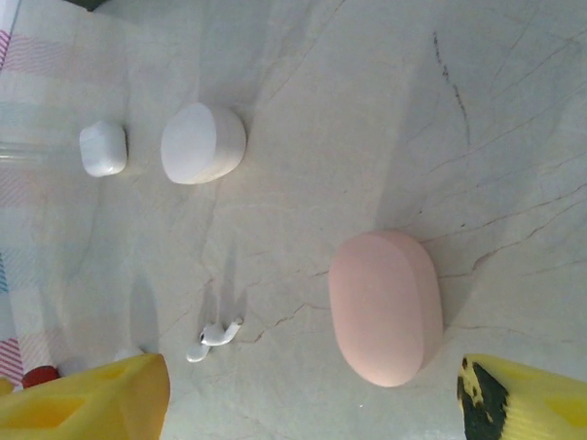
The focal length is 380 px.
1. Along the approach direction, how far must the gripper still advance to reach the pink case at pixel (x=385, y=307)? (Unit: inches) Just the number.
1.8
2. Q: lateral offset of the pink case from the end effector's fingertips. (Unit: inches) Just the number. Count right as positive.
+1.1
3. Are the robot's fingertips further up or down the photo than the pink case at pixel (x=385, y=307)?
down
